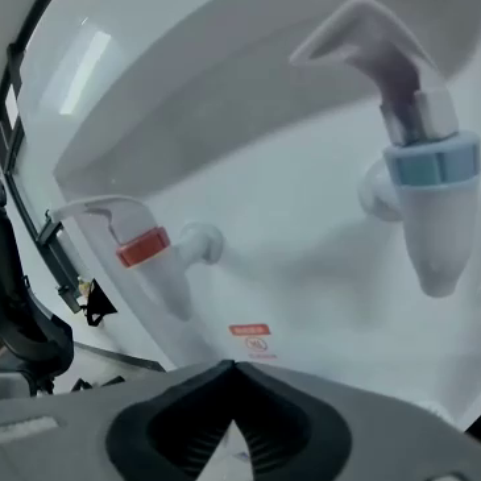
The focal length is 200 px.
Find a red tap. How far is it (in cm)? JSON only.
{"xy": [153, 247], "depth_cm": 8.1}
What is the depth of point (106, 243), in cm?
12.8
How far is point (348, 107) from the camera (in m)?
0.06
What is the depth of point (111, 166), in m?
0.10
